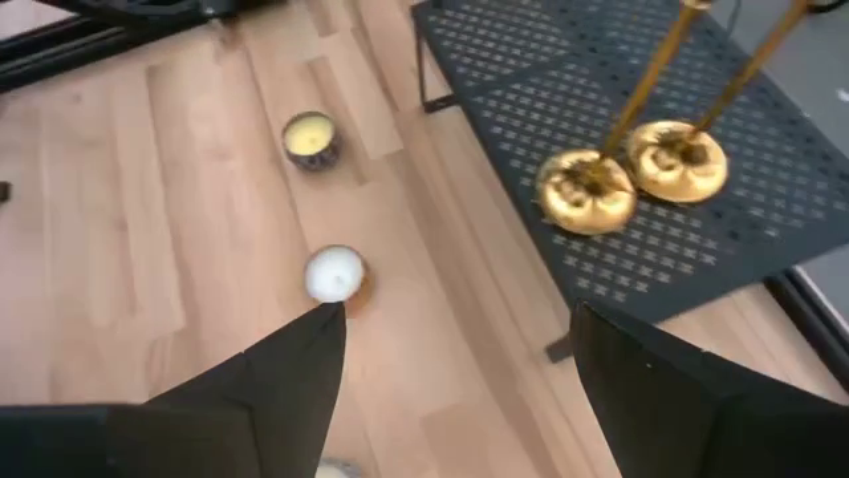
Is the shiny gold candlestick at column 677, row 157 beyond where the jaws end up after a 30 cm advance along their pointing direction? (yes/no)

no

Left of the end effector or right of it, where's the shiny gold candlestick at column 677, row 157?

Right, as far as I can tell.

